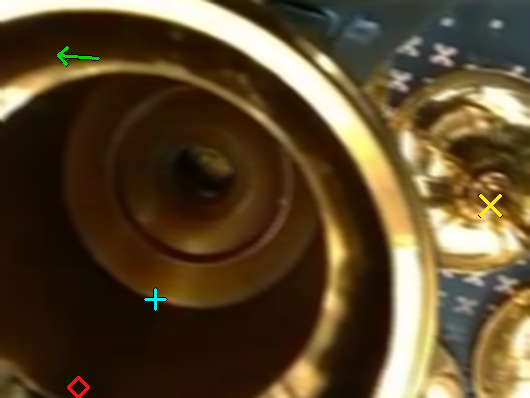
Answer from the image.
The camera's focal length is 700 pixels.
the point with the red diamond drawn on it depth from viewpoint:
3.6 inches
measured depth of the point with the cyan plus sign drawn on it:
4.1 inches
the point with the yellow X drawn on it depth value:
8.0 inches
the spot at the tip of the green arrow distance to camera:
2.8 inches
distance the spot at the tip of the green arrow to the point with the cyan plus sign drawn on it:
1.7 inches
